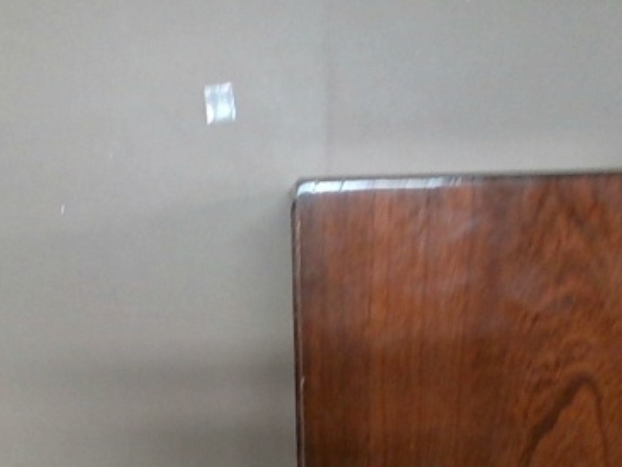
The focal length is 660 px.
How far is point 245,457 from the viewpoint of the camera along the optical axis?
0.581 m

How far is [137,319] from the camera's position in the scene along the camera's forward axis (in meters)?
0.571

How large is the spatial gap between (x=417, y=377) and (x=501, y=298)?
0.207 ft

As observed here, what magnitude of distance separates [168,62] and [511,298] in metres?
0.350

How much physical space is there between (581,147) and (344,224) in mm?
312

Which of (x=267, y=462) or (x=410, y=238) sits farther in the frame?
(x=267, y=462)

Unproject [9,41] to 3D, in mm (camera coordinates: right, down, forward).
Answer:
(-262, -167, 554)

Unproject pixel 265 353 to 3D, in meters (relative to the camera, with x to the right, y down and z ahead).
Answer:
(-0.040, 0.105, 0.579)

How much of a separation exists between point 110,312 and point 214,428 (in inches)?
5.47

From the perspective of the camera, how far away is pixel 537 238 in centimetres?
37.7

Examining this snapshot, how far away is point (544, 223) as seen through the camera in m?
0.377

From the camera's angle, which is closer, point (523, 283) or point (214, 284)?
point (523, 283)

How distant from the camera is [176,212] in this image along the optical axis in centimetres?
57.0

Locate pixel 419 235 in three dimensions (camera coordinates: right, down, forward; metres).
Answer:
(0.059, 0.001, 0.374)

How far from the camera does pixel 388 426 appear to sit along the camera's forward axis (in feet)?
1.238

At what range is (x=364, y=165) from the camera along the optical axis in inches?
22.85

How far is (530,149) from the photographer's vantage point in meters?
0.590

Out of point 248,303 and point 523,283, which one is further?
point 248,303

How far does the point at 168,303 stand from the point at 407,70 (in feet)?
0.941

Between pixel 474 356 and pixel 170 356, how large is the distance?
11.55 inches

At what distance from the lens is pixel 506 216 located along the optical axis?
0.375 m
